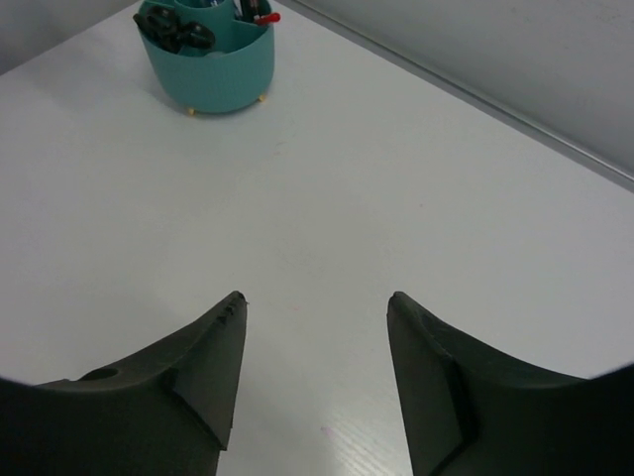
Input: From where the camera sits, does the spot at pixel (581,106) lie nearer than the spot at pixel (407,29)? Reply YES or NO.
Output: YES
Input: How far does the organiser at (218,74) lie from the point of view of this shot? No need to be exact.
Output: 42 centimetres
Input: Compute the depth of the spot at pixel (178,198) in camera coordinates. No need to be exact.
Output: 43 centimetres
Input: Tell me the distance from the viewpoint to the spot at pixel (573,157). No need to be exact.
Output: 50 centimetres
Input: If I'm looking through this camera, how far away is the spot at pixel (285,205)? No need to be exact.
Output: 43 centimetres
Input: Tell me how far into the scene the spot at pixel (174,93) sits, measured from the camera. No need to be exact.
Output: 45 centimetres
